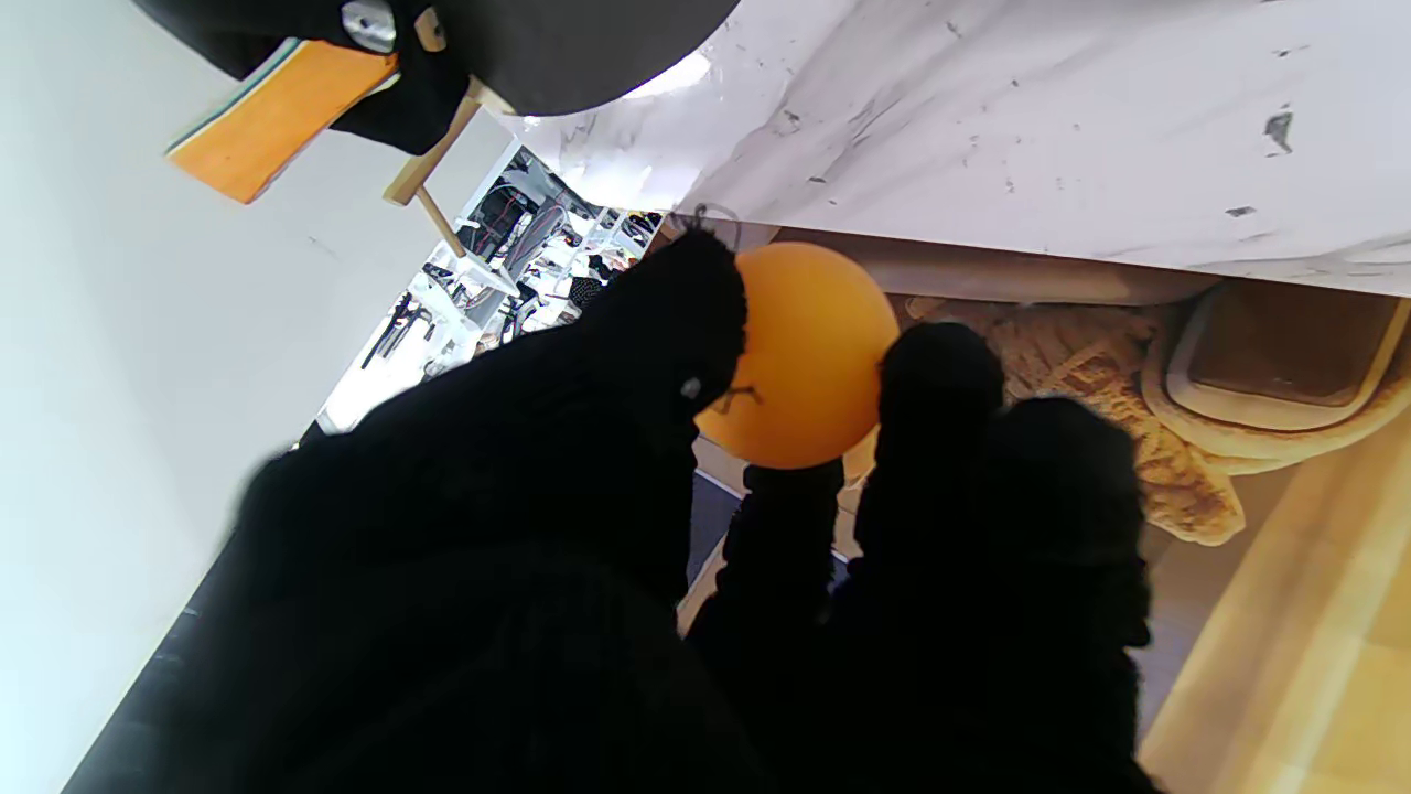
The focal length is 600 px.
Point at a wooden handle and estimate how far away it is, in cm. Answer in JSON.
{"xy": [315, 75], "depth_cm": 20.1}
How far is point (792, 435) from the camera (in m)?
0.12
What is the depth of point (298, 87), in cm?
20.4
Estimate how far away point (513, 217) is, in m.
3.50
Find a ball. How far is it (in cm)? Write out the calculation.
Location: (790, 417)
Edge pixels: (775, 468), (828, 250)
Size in the image = sqrt((828 - 775)^2 + (468 - 250)^2) = 224 px
Real size ≈ 4.4 cm
Depth = focal length * real size / size in the image = 600 * 4.4 / 224 = 11.8 cm
